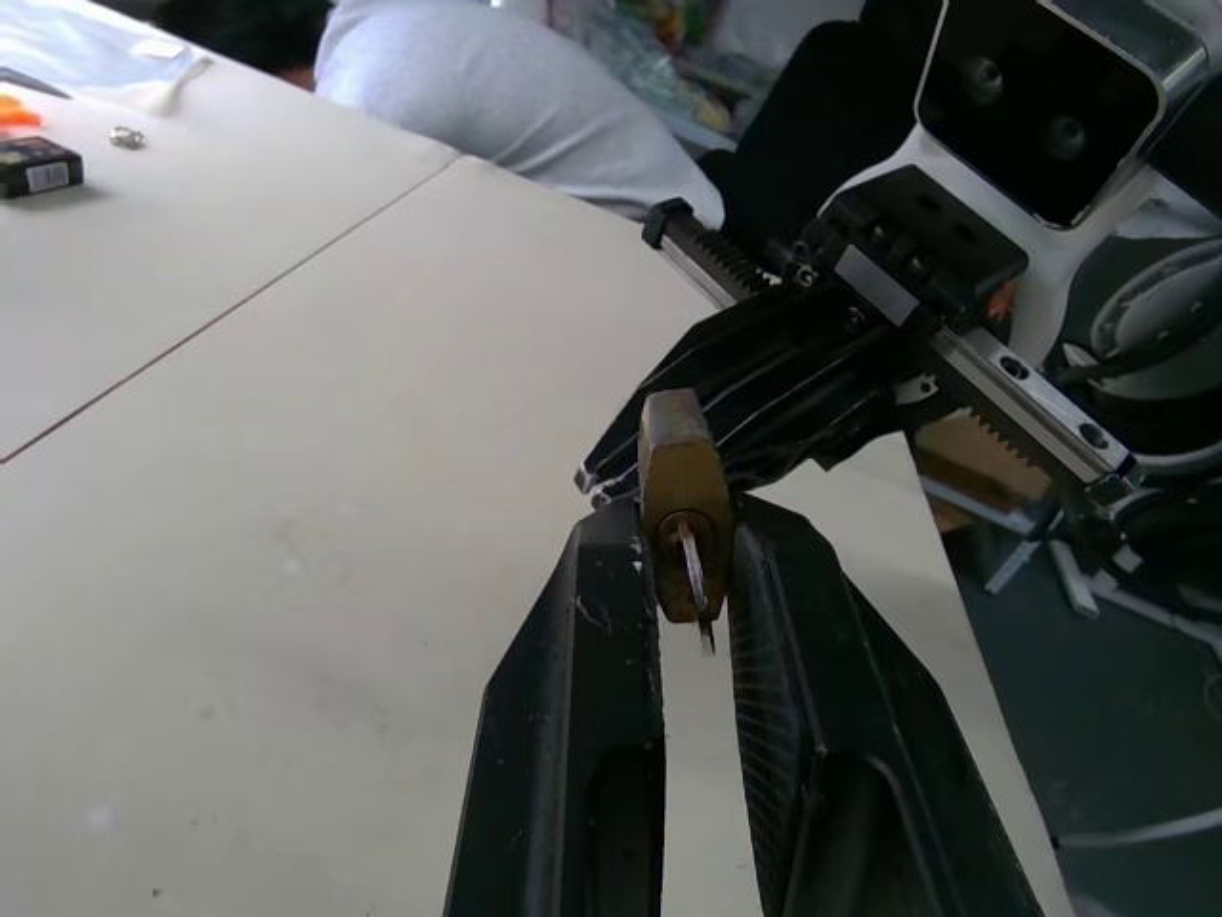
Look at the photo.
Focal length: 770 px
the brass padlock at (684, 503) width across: 0.011 metres
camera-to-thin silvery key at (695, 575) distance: 0.089 metres
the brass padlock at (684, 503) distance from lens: 0.093 metres
